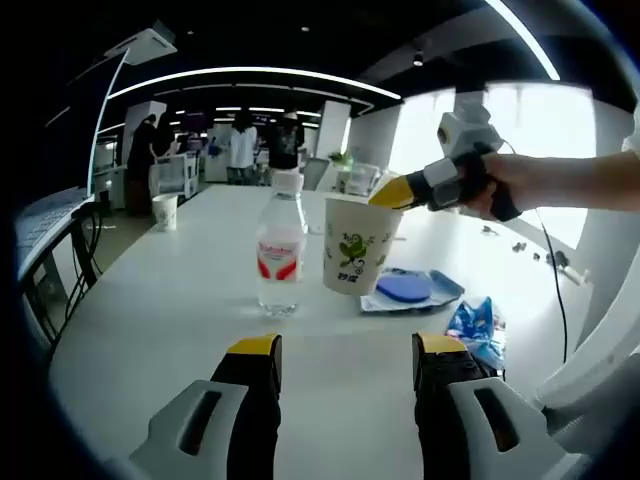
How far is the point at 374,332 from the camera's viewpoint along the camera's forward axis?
0.860 ft

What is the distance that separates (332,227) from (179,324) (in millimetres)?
224

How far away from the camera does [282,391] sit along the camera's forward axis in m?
0.163

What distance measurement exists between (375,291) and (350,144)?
249.24 inches

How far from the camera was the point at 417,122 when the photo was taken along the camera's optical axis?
341.4 centimetres

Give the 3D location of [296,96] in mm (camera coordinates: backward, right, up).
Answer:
(-4422, -1138, 3898)

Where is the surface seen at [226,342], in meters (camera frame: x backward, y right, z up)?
(-0.198, -0.129, -0.108)

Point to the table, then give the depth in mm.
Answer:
[181,320], 202 mm

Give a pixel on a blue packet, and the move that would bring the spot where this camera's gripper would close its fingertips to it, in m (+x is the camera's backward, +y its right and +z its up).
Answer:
(478,324), offset (-0.151, 0.227, -0.076)

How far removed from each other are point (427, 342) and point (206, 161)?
519.5cm

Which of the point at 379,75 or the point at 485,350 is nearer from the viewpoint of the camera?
the point at 485,350

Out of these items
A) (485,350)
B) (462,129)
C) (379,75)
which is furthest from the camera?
(379,75)

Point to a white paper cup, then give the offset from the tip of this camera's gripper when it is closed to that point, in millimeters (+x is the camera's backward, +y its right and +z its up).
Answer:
(358, 245), offset (-54, 18, 52)

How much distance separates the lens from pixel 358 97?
4404mm

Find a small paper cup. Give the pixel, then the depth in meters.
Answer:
[165,211], 0.377 meters

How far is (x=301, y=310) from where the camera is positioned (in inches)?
10.97

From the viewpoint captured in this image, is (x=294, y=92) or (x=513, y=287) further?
(x=294, y=92)

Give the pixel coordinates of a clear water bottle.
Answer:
(281, 249)

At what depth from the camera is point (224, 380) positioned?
60 mm

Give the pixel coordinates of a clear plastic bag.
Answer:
(448, 289)

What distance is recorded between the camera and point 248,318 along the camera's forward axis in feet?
0.794

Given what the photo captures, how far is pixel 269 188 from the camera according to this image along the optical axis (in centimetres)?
99.1

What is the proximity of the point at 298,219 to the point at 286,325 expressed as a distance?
13.3cm
